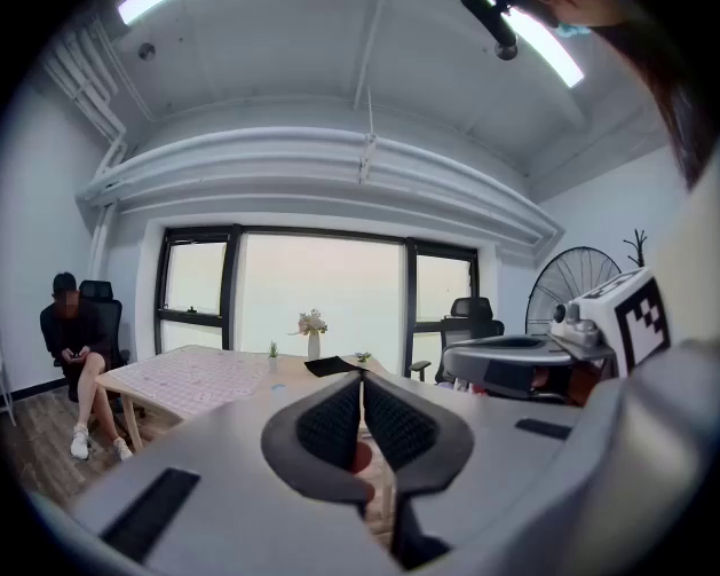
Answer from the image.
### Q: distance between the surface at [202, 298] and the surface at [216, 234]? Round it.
2 ft

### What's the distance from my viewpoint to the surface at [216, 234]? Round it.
4 ft

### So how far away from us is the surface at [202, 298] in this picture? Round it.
4 ft

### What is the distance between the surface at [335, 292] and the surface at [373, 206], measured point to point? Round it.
3 ft

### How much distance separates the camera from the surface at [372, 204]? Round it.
4 ft

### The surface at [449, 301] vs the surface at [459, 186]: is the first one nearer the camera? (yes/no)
No

